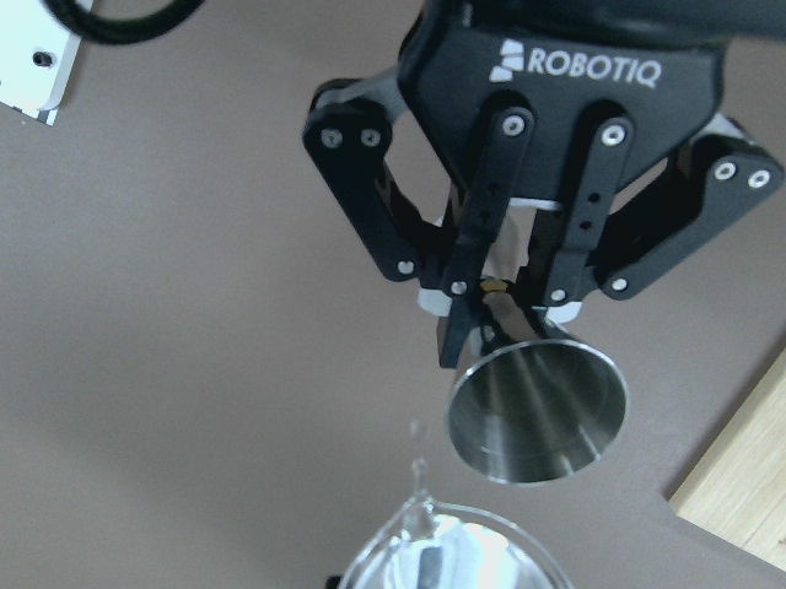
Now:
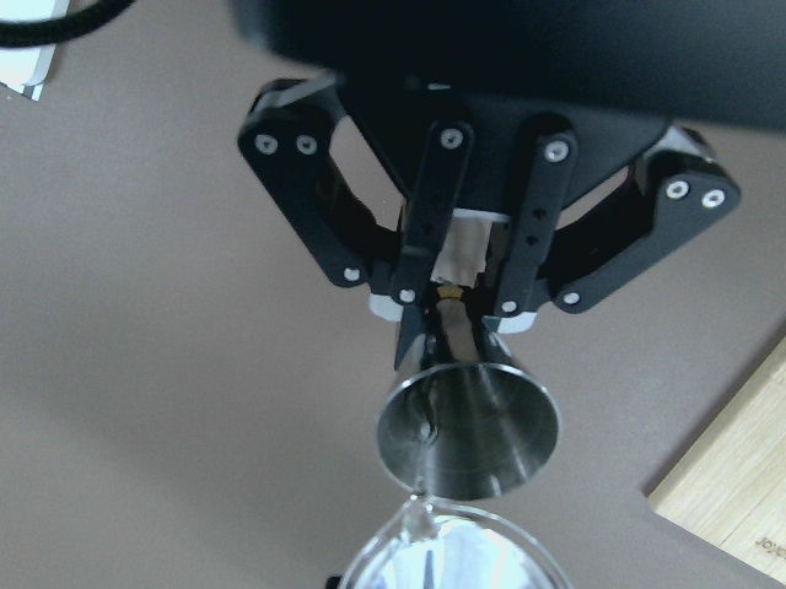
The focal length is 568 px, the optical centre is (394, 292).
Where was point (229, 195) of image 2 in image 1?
[244, 213]
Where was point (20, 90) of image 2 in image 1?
[34, 115]
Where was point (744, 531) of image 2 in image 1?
[767, 531]
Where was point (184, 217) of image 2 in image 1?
[200, 236]
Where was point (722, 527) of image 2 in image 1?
[744, 527]
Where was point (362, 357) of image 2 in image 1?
[380, 370]
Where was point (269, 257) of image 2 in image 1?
[285, 272]
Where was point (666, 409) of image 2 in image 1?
[683, 410]
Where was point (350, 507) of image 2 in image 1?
[371, 523]
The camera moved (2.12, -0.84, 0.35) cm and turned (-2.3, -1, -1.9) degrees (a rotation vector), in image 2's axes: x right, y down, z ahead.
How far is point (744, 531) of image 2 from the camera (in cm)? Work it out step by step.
In image 1: (767, 531)
Lens distortion: small
Corrected for the turn = (767, 531) rotated by (2.3, 1, 1.9) degrees = (767, 519)
Disparity in x = 767 − 744 = 23 px
Pixels from centre = 767 − 394 = 373 px
Depth = (focal length × move right − pixels from centre × move ahead) / disparity = (568 × 2.12 − 373 × 0.35) / 23 = (1204.16 − 130.55) / 23 = 1073.61 / 23 = 46.7 cm
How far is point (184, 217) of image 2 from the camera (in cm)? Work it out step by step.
In image 1: (200, 236)
Lens distortion: small
Corrected for the turn = (200, 236) rotated by (2.3, 1, 1.9) degrees = (212, 207)
Disparity in x = 212 − 184 = 28 px
Pixels from centre = 212 − 394 = -182 px
Depth = (focal length × move right − pixels from centre × move ahead) / disparity = (568 × 2.12 − (-182) × 0.35) / 28 = (1204.16 − (-63.7)) / 28 = 1267.86 / 28 = 45.3 cm
